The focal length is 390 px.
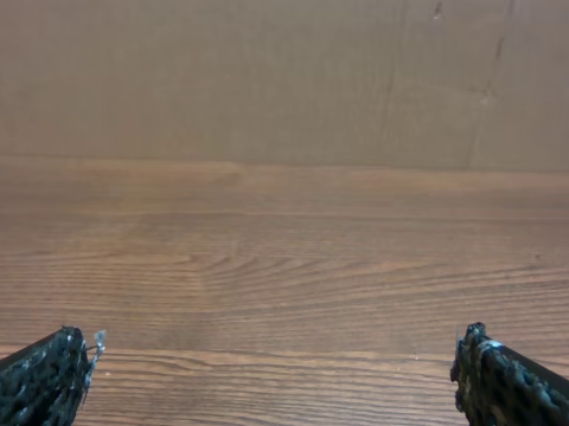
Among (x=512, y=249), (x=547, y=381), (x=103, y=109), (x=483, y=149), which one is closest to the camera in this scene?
(x=547, y=381)

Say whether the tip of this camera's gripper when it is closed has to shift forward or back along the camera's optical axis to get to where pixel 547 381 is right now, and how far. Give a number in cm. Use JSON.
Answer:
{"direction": "back", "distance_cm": 2.6}

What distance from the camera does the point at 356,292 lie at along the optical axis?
36.3 centimetres

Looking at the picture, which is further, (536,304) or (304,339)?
(536,304)

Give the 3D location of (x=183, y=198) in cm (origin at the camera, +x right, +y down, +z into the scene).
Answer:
(-13.5, -2.0, 51.1)

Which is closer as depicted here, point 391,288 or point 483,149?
point 391,288

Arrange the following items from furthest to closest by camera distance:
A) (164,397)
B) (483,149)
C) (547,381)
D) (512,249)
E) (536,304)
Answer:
(483,149) → (512,249) → (536,304) → (164,397) → (547,381)

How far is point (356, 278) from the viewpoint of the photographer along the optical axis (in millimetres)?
381

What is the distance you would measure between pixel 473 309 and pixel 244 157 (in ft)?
1.320

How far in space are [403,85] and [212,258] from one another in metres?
0.385

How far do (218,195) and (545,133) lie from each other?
51.9 cm

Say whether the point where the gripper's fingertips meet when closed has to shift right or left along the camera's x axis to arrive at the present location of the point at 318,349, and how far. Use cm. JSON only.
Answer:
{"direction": "right", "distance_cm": 2.9}

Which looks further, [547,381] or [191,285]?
[191,285]

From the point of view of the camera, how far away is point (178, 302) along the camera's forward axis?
0.342 m

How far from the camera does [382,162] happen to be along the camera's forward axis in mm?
630

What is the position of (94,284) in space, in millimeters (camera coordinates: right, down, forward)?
(-179, 68, 358)

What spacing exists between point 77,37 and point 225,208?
1.082 feet

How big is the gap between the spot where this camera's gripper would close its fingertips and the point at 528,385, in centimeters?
5.4

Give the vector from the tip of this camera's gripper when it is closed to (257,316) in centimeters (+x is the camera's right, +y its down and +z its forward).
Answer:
(-2.0, 5.6, 23.7)

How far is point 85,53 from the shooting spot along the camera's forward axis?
1.789ft

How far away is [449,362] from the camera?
298mm

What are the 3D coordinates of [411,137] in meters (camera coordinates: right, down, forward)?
(0.201, -0.119, 0.610)

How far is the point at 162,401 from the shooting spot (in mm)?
259

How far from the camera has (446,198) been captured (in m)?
0.540

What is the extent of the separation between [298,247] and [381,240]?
0.319ft

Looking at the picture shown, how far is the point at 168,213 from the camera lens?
47.6 centimetres
